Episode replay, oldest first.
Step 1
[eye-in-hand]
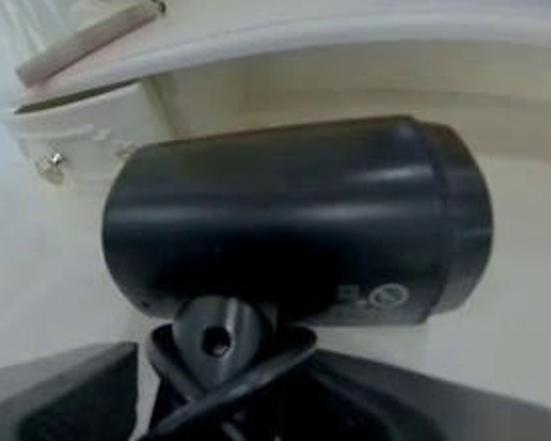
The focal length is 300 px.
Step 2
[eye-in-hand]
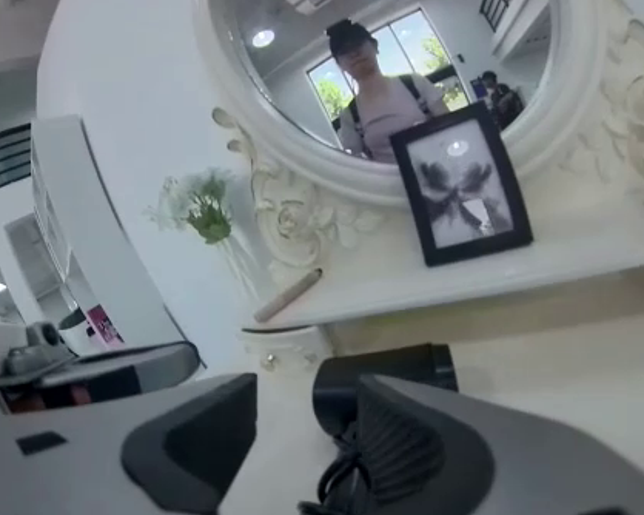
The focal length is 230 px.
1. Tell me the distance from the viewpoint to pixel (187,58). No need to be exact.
About 0.31 m
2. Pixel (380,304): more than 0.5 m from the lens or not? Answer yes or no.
No
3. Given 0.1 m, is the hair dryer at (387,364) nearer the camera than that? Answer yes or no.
No
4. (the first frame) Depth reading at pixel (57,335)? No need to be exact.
About 0.13 m
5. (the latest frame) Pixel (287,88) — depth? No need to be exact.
About 0.30 m
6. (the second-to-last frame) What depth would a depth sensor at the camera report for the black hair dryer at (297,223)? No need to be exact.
About 0.09 m
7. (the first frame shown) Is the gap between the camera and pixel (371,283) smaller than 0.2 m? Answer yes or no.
Yes
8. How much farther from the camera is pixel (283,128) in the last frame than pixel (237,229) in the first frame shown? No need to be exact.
0.21 m
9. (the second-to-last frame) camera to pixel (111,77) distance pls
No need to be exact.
About 0.13 m
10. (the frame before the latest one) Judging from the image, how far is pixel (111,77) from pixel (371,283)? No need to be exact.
About 0.15 m
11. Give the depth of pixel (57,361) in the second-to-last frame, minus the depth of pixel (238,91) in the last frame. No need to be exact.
-0.22 m
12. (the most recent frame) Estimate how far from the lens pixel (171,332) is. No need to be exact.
About 0.98 m
